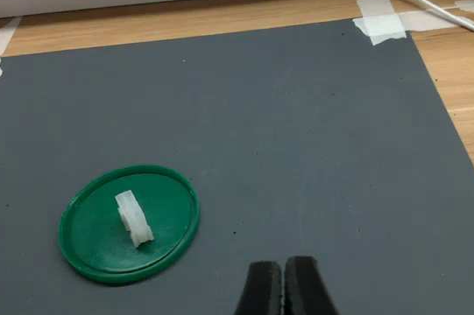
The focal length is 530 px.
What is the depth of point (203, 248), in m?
0.315
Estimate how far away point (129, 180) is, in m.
0.357
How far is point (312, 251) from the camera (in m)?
0.306
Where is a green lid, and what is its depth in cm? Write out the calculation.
Pixel: (91, 237)
Endpoints: (61, 252), (197, 197)
Span in pixels = sqrt((197 - 61)^2 + (252 - 197)^2) = 147 px
Real span: about 8.6 cm
Distance = focal length * real span / span in pixels = 530 * 8.6 / 147 = 31.0 cm
